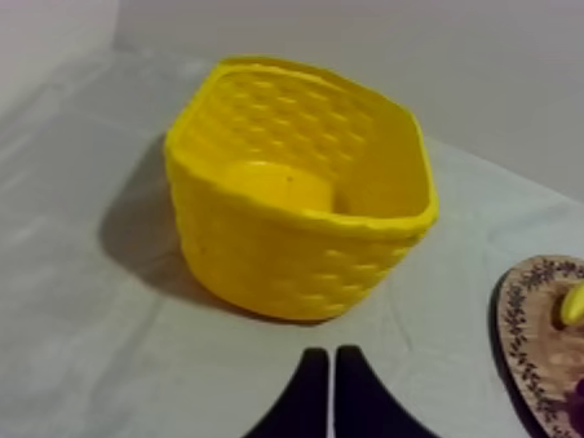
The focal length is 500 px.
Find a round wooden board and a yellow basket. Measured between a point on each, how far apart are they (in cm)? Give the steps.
Round wooden board: at (551, 353), depth ≈ 41.0 cm
Yellow basket: at (300, 176), depth ≈ 50.5 cm
Gap in the image plane ≈ 28.3 cm
Depth gap = 50.5 - 41.0 = 9.5 cm
Distance = sqrt(gap in the image plane^2 + depth gap^2) = sqrt(28.3^2 + 9.5^2) = 29.9 cm
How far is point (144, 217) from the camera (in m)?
0.410
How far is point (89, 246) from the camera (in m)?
0.368
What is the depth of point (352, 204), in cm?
48.2
